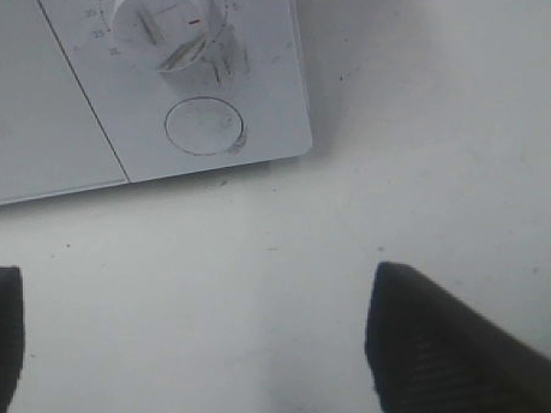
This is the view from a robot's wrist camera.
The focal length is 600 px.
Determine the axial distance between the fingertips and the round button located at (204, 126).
6.2 inches
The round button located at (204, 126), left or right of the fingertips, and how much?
right by 0.3 inches
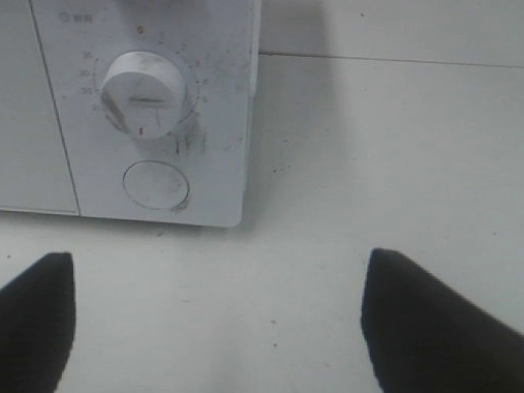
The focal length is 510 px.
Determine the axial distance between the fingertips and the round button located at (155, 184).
6.0 inches
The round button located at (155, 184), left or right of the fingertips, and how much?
left by 1.2 inches
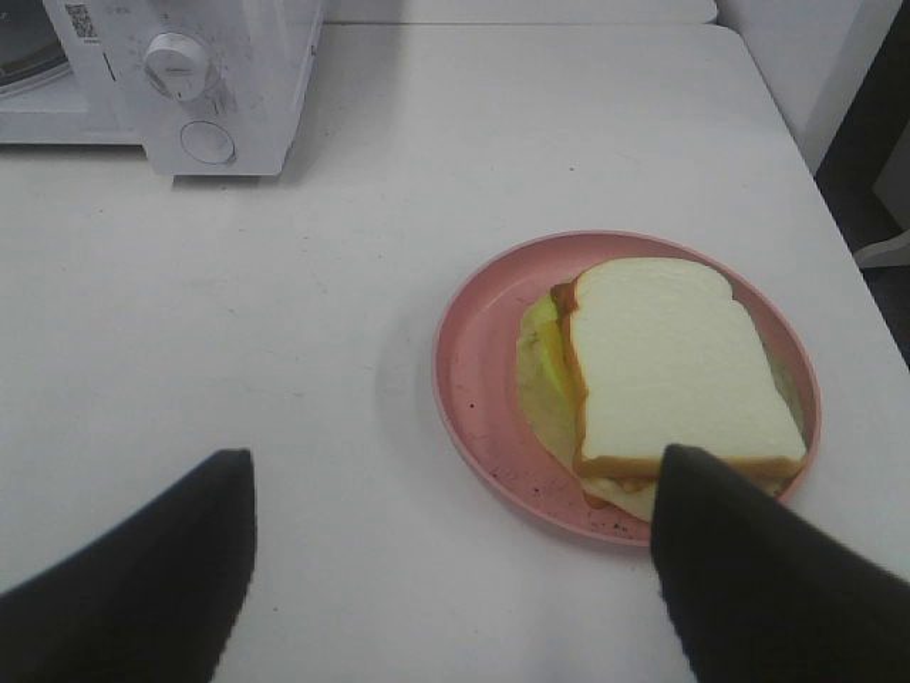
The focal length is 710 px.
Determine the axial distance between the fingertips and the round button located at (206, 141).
16.0 inches
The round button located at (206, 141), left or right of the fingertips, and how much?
left by 6.4 inches
